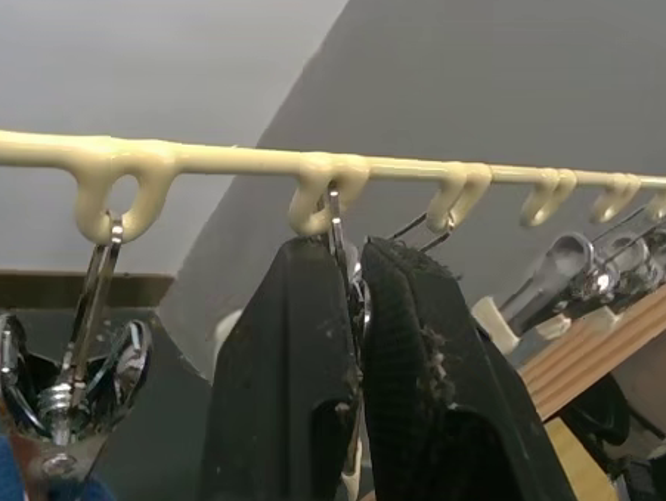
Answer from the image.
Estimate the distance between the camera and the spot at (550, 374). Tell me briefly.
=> Close to 542 mm.
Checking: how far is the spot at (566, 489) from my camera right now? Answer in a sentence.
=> It's about 64 mm away.
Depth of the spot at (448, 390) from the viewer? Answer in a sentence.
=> Its depth is about 66 mm.
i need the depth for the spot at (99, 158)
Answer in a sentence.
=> It's roughly 83 mm from the lens.
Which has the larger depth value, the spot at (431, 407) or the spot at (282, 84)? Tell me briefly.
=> Probably the spot at (282, 84).
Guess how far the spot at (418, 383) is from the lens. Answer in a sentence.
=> It's 70 mm away.
